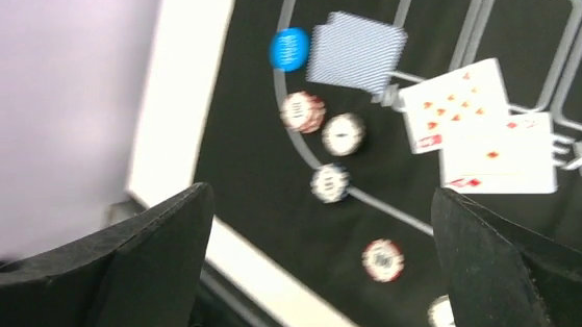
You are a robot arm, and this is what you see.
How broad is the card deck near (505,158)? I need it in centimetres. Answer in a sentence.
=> Edge to edge, the card deck near (505,158) spans 5.6 centimetres.
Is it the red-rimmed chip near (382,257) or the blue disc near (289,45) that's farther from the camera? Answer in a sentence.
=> Comparing how far the red-rimmed chip near (382,257) and the blue disc near (289,45) are from the camera, the farther is the blue disc.
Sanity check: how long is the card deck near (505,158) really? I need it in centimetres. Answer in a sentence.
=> The true length of the card deck near (505,158), not its pixel size, is 8.8 centimetres.
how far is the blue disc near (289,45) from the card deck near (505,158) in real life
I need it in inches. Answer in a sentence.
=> Measured point to point, the card deck near (505,158) and the blue disc near (289,45) are 10.5 inches apart.
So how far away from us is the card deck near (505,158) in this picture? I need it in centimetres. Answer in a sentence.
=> In camera coordinates, the card deck near (505,158) has a depth of 33.3 centimetres.
